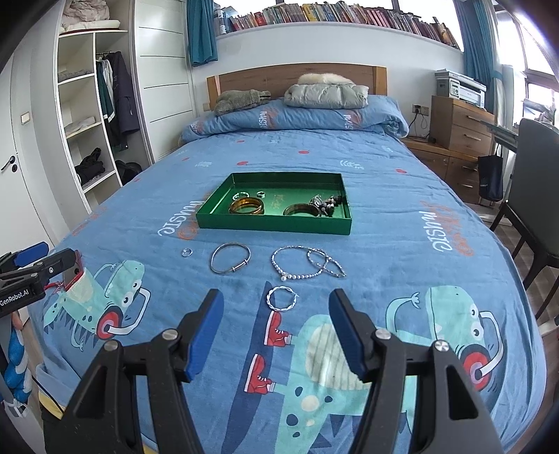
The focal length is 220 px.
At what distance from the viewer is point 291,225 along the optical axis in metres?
0.384

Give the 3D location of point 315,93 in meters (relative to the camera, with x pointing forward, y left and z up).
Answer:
(1.116, -0.242, 0.887)

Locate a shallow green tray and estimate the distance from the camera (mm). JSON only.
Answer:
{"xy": [224, 196], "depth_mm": 532}

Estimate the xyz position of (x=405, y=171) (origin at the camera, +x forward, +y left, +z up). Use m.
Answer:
(0.633, -0.455, 0.225)

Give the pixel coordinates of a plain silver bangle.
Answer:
[231, 257]

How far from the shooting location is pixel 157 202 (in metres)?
0.577

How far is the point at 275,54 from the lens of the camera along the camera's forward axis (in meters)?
1.340

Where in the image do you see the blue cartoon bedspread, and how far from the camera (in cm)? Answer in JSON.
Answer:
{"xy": [402, 217], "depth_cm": 40.6}

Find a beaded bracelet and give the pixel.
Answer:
(297, 267)

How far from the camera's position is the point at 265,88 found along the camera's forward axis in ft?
4.987

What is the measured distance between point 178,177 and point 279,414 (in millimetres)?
792

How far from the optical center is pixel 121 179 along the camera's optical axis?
1269 millimetres

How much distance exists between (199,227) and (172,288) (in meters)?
0.156

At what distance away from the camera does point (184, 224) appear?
1.478 feet

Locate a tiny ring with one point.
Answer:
(187, 252)

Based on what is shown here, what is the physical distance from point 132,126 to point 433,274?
179.5cm

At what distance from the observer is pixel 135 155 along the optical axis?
1.405m

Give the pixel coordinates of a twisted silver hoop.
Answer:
(282, 298)

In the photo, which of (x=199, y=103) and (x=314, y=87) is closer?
(x=314, y=87)

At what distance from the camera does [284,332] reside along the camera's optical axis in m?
0.241

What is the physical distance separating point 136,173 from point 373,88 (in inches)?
80.29

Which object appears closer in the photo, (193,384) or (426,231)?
(193,384)

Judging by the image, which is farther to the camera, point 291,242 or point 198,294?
point 291,242
